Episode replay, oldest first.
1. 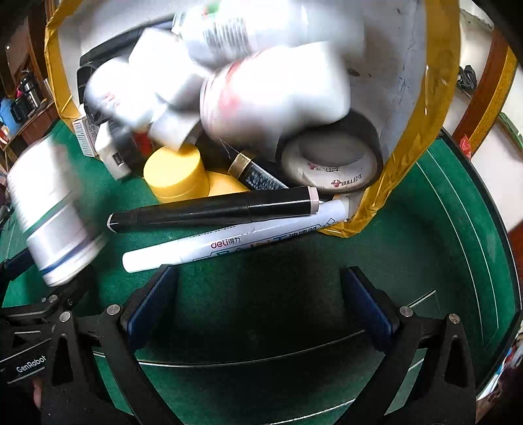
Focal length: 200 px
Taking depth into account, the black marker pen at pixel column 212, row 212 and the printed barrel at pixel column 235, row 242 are 2.1 cm apart.
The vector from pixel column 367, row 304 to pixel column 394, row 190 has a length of 11.1 cm.
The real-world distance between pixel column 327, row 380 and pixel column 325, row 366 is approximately 1.0 cm.
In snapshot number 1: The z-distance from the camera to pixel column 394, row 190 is 14.1 cm.
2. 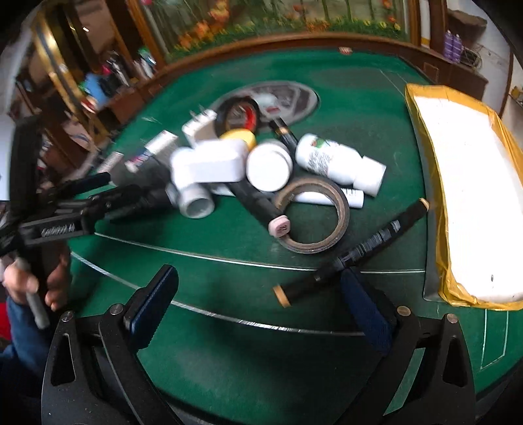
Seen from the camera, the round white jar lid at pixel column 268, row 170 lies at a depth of 14.9 cm.
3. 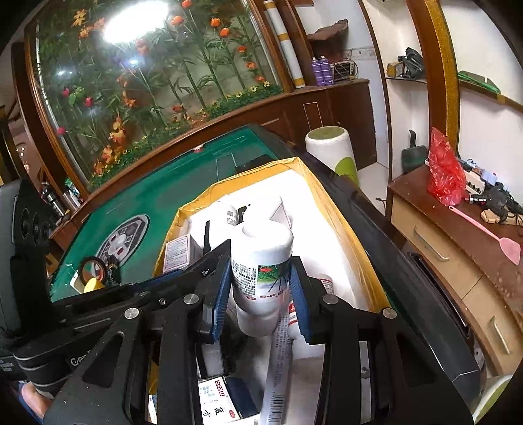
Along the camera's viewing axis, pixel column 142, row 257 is 30.1 cm out.
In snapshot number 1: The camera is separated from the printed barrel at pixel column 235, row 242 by 10.5 cm.
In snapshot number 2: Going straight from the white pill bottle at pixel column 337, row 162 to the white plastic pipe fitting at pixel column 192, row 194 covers 12.1 cm.
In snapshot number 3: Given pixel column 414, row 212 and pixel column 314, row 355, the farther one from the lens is pixel column 414, row 212.
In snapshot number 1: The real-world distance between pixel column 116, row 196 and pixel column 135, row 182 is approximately 2.1 cm.
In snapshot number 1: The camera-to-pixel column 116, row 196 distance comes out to 13.6 cm.
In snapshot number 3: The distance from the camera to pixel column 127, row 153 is 123.1 cm.
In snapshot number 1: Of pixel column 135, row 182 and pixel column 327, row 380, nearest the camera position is pixel column 327, row 380.
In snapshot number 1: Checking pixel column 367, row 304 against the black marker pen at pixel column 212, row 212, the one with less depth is pixel column 367, row 304.
